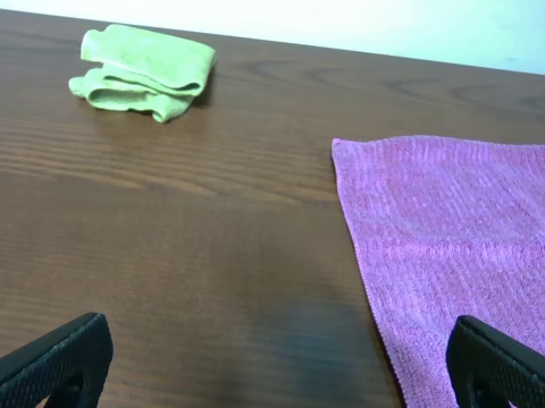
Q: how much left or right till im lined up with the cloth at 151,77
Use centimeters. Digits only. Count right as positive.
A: -12.7
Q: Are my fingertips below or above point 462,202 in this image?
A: below
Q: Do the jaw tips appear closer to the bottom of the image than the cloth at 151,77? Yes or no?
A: yes
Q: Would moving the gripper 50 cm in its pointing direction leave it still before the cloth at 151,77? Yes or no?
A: no
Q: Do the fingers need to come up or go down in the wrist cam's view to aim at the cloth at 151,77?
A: up
